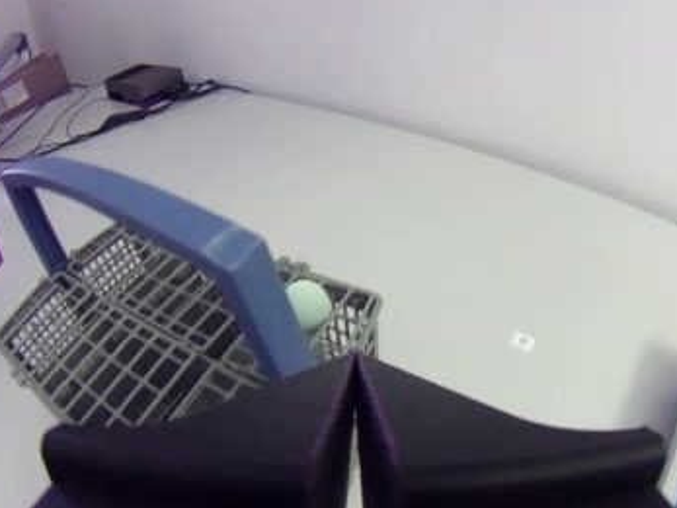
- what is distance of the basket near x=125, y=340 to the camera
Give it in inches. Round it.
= 9
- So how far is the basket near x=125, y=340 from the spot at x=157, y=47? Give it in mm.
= 1061
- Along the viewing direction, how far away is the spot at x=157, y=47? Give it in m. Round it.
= 1.02
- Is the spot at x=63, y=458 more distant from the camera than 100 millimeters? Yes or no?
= no
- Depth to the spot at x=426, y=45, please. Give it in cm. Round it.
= 54
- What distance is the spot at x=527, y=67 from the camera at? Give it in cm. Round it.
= 46
